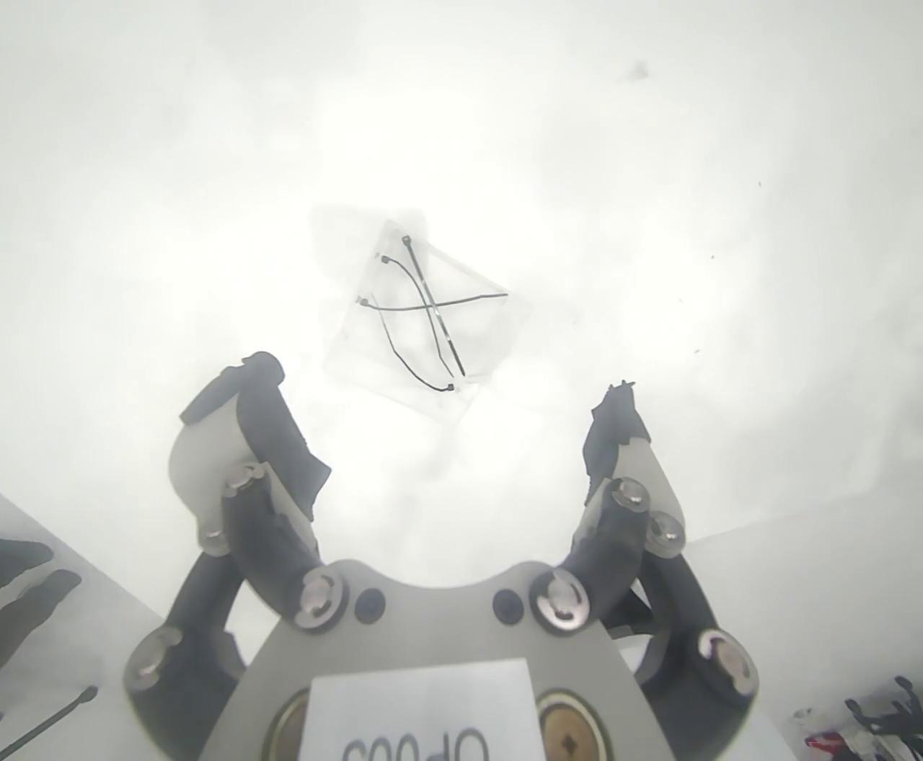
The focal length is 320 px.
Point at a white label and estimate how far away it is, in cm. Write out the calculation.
Location: (472, 712)
Edge pixels: (308, 710), (536, 710)
Span in pixels = 536 - 308 = 228 px
Physical span: about 3.3 cm
Depth = focal length * physical span / span in pixels = 320 * 3.3 / 228 = 4.6 cm
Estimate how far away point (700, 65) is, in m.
0.177
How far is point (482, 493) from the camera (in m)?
0.294
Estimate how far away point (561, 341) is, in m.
0.238
